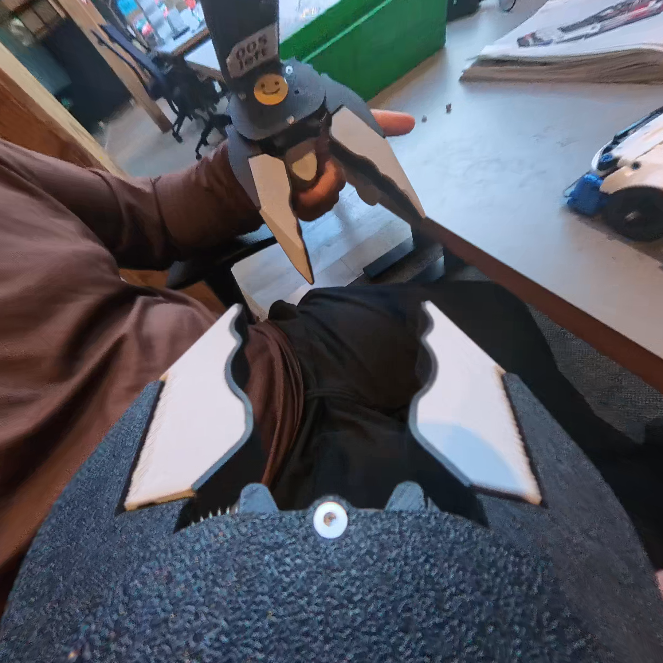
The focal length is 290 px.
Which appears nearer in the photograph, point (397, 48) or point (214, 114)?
point (397, 48)

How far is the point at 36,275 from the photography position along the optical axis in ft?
0.811

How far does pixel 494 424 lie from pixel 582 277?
0.733 feet

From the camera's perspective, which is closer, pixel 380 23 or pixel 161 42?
pixel 380 23

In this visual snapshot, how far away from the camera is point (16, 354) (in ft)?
0.721

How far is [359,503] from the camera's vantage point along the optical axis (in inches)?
10.73

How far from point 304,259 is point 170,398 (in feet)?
0.474

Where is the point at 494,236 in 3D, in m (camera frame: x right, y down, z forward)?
(0.153, -0.088, 0.274)

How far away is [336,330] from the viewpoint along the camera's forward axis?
41.1 cm

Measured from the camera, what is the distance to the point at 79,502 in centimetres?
5.8

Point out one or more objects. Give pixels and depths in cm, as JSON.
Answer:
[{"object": "thick open instruction book", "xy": [589, 54], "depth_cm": 32.2}]

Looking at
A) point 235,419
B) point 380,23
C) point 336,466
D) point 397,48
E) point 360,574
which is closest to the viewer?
point 360,574

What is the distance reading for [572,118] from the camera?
31.6 cm

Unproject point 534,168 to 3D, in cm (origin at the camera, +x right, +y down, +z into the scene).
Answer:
(20.8, -16.7, 30.0)

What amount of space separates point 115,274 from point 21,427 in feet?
0.593

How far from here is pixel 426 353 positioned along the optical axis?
0.330 feet

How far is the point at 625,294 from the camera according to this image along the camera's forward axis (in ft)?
0.676
